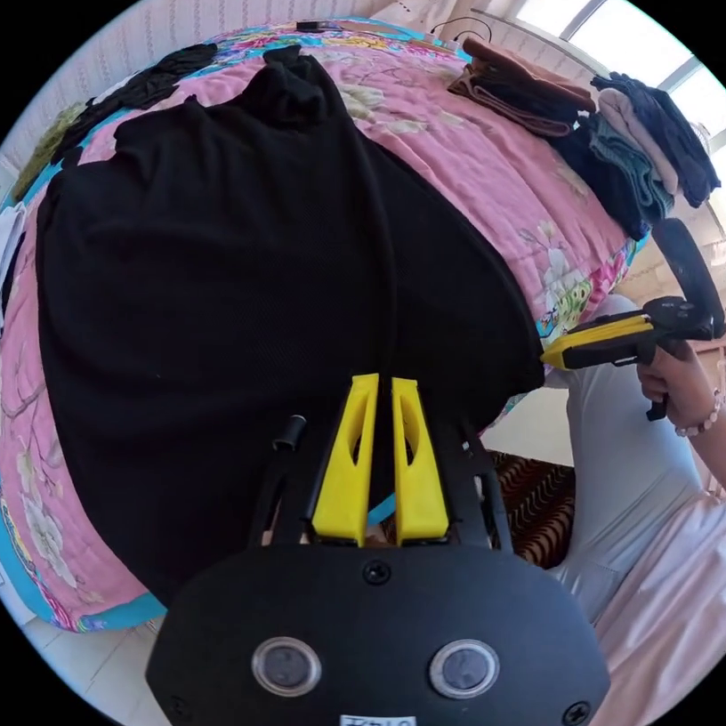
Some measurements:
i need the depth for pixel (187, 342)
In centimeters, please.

18.8 centimeters.

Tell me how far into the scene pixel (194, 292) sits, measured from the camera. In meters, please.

0.194 meters.

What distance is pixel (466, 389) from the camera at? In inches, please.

9.5 inches.

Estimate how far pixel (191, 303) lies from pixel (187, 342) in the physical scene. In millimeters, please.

34 millimeters.

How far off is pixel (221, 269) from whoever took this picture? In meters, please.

0.202 meters.

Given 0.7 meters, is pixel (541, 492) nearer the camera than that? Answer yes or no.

Yes.

